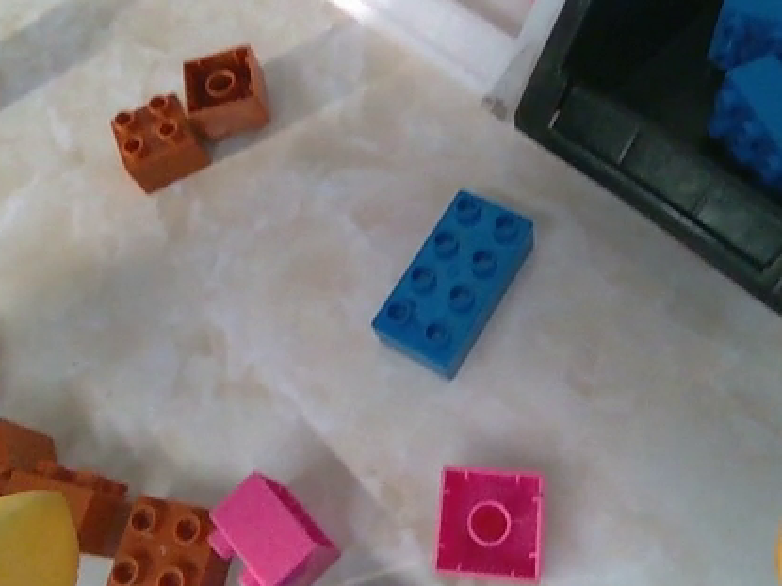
Input: Suppose the frame were flipped horizontally; would the small pink studded plastic brick at (492, 519) then be rightward of the orange-brown brick at (166, 566)?
Output: no
Input: Starting at the small pink studded plastic brick at (492, 519) in the picture, which horizontal direction leads toward the orange-brown brick at (166, 566), right or left?
Output: left
